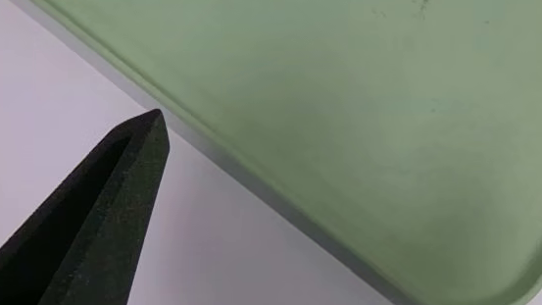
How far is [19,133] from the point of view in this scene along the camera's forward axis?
27.4 centimetres

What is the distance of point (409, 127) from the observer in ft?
0.86

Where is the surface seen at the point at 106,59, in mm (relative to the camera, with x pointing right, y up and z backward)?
(-67, 39, -277)

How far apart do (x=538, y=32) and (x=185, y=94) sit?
160 millimetres

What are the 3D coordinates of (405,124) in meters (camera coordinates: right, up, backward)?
(0.057, 0.012, -0.263)

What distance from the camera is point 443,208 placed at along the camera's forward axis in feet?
0.82

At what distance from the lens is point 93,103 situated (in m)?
0.28

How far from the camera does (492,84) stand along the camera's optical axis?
10.56 inches

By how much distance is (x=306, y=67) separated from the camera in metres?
0.28

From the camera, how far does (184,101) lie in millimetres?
273

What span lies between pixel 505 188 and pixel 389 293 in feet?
0.21

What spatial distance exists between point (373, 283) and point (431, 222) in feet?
0.11

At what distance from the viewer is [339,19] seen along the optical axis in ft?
0.93

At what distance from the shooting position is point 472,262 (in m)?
0.24

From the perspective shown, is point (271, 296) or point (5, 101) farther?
point (5, 101)

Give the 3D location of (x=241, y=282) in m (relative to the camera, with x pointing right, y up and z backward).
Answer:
(-0.010, -0.050, -0.245)

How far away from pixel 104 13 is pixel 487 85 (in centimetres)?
17.1

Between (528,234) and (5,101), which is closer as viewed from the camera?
(528,234)

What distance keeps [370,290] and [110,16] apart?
164mm

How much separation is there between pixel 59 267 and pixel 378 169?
0.18m
